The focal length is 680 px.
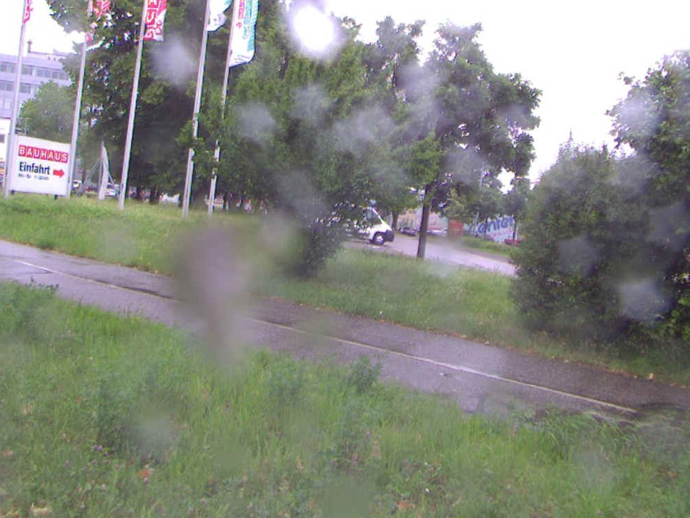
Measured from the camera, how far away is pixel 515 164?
2017 centimetres

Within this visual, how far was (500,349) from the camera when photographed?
9.17 m

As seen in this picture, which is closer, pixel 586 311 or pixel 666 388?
pixel 666 388

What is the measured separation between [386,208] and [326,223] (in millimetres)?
1364

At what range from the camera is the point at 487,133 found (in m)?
18.4

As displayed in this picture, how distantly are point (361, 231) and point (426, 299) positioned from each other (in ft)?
10.2

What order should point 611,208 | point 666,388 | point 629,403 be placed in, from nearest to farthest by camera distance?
point 629,403, point 666,388, point 611,208

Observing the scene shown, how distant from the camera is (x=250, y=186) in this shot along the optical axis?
502 inches

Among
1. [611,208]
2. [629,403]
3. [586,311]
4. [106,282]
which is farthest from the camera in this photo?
[106,282]

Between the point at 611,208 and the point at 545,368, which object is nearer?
the point at 545,368

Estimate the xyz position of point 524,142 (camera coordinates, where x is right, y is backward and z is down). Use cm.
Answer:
(552, -2084, -346)

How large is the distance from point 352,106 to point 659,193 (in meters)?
5.43

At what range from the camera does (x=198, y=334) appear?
7.86 m

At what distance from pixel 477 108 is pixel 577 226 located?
31.6 ft

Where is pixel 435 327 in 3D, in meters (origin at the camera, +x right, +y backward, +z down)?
(1.30, -9.90, 0.96)

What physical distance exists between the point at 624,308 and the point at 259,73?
298 inches

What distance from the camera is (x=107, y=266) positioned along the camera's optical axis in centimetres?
1324

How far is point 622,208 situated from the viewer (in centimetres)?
923

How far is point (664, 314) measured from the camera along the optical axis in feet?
29.8

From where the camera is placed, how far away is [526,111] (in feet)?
64.2

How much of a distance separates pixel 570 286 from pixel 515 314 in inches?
87.5

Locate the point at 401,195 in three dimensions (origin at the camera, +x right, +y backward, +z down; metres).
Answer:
(1.03, -12.45, -1.13)

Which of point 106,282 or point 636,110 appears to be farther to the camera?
point 106,282
